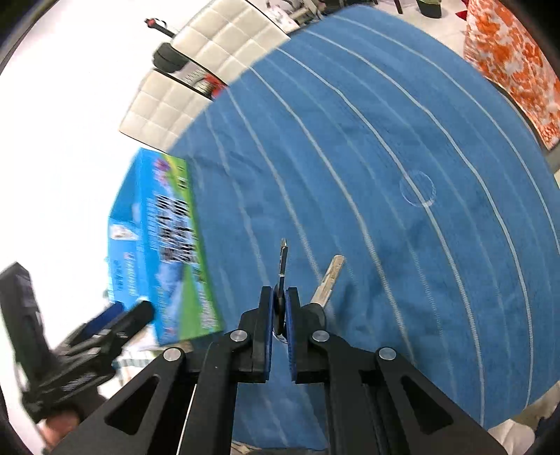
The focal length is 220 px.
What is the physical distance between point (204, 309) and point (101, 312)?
0.488ft

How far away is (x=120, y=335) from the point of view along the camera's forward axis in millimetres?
113

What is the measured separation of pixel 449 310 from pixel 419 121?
7.57 inches

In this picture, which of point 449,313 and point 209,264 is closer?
point 449,313

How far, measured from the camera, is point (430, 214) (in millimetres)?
164

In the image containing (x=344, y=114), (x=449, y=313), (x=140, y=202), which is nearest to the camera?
(x=449, y=313)

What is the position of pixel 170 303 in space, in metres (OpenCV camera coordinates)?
(-0.137, 0.084, 0.243)

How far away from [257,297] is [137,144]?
4.403 ft

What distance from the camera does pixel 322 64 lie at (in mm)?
246

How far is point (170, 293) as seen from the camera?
25.0 centimetres

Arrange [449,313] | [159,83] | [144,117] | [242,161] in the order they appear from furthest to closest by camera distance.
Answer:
[144,117] → [159,83] → [242,161] → [449,313]

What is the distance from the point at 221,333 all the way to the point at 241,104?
0.395 m

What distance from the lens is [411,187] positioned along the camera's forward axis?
176mm

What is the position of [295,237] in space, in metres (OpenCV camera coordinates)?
(0.020, 0.000, 0.248)

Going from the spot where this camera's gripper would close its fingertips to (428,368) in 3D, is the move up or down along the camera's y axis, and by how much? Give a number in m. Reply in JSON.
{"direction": "down", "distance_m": 0.089}

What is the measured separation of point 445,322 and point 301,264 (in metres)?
0.167

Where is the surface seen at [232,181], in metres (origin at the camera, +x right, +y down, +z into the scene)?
(-0.070, -0.087, 0.324)

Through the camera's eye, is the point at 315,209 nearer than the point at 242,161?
Yes

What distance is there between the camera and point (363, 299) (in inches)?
7.66

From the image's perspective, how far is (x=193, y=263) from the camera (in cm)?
30.5

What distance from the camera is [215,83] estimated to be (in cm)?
93.7

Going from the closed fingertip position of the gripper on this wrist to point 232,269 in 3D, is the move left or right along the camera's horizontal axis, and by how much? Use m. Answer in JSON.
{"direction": "left", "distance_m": 0.065}

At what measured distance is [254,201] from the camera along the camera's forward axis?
0.957ft

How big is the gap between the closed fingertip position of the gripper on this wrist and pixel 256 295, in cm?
15.5

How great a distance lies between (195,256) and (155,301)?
0.346ft

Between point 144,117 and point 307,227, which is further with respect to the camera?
point 144,117

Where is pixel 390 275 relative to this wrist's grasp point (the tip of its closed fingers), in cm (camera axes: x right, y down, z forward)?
(10.5, 0.0, 5.3)
